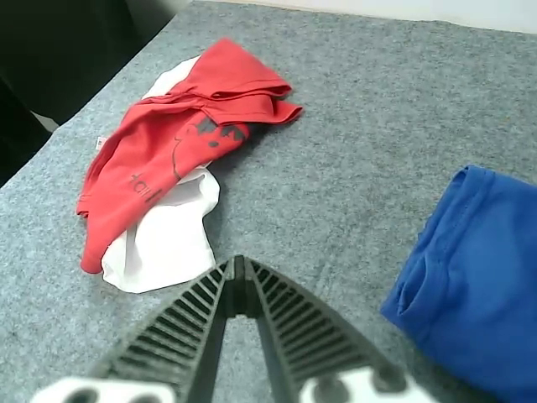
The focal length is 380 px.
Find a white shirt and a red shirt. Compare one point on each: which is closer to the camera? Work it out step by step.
White shirt: pixel (169, 240), depth ≈ 32.1 cm
Red shirt: pixel (179, 143), depth ≈ 36.5 cm
Comparison: 32.1 < 36.5
Answer: white shirt
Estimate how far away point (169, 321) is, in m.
0.10
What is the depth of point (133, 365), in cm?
8.3
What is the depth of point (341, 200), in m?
0.34
